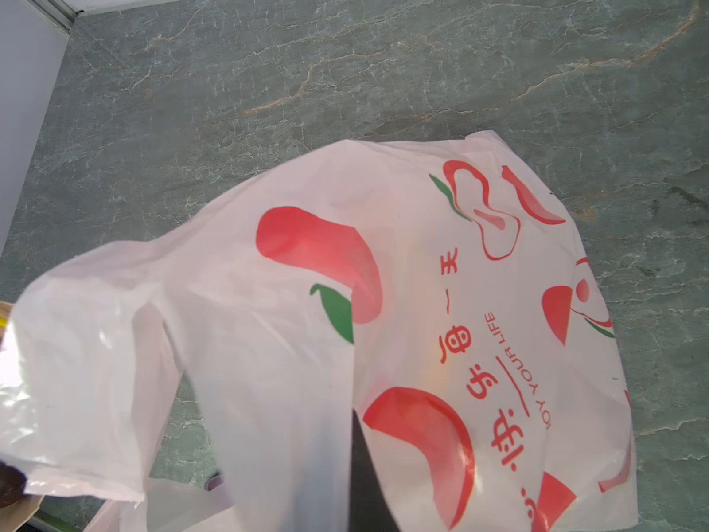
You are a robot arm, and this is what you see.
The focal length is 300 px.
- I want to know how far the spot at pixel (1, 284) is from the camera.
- ~438 millimetres
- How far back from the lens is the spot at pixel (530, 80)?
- ~322 millimetres
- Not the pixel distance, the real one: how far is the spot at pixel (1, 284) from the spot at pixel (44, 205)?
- ~133 millimetres
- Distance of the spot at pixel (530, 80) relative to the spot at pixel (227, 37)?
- ~407 millimetres
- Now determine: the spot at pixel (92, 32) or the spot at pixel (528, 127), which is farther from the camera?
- the spot at pixel (92, 32)
